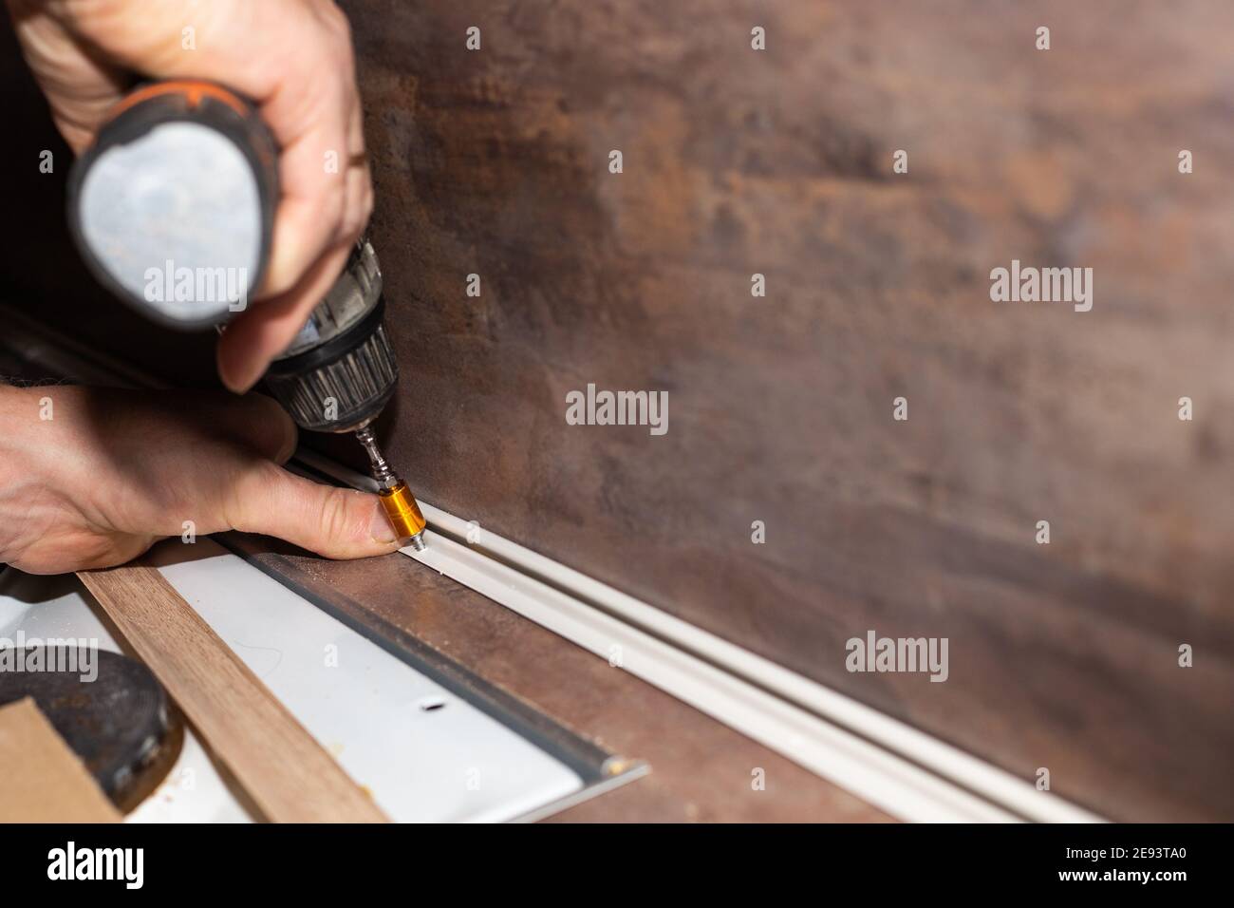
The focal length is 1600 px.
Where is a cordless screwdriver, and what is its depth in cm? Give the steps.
Position in the image: (216, 255)
Opposite edges: (109, 114), (423, 543)
Span in pixels = √((423 - 109)² + (543 - 114)²) = 532 px
Actual span ≈ 14.9 cm
Distance from the camera = focal length · actual span / span in pixels = 1600 · 14.9 / 532 = 44.8 cm
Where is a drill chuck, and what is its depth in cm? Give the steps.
Position in the image: (340, 354)
Opposite edges: (317, 431), (371, 246)
Span in pixels = √((371 - 317)² + (431 - 246)²) = 193 px
Actual span ≈ 7.2 cm
Distance from the camera = focal length · actual span / span in pixels = 1600 · 7.2 / 193 = 59.7 cm
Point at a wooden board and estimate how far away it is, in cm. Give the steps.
Position in the image: (229, 702)
Opposite edges: (102, 571), (340, 821)
Span in pixels = √((340 - 102)² + (821 - 571)²) = 345 px
Actual span ≈ 12.1 cm
Distance from the camera = focal length · actual span / span in pixels = 1600 · 12.1 / 345 = 56.1 cm
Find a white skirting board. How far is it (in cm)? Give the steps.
Position in the image: (735, 680)
Opposite edges: (303, 457), (1086, 822)
Span in pixels = √((1086 - 303)² + (822 - 457)²) = 864 px
Actual span ≈ 29.7 cm
Distance from the camera = focal length · actual span / span in pixels = 1600 · 29.7 / 864 = 55.0 cm
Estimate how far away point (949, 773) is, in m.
0.506
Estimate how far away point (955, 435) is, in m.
0.479
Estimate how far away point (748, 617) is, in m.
0.561
